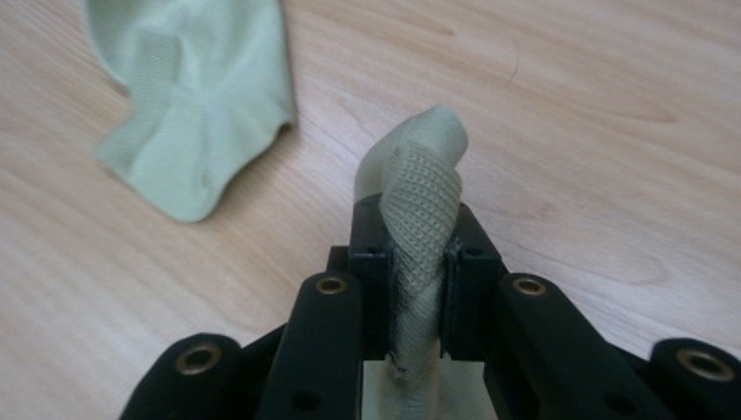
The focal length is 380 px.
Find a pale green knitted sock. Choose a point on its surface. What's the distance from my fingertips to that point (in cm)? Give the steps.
Where the fingertips would meet: pixel (399, 231), depth ≈ 11.2 cm
Pale green knitted sock: pixel (191, 51), depth ≈ 16.9 cm
Ahead = object depth - fingertip depth = 16.9 - 11.2 = 5.7 cm
Right of the fingertips ≈ -8.9 cm
Down from the fingertips ≈ -7.7 cm
Straight-line distance = √(ahead² + right² + down²) = √(5.7² + (-8.9)² + (-7.7)²) = 13.1 cm
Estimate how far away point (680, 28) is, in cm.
16.9
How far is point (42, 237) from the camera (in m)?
0.16
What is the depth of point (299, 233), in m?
0.15
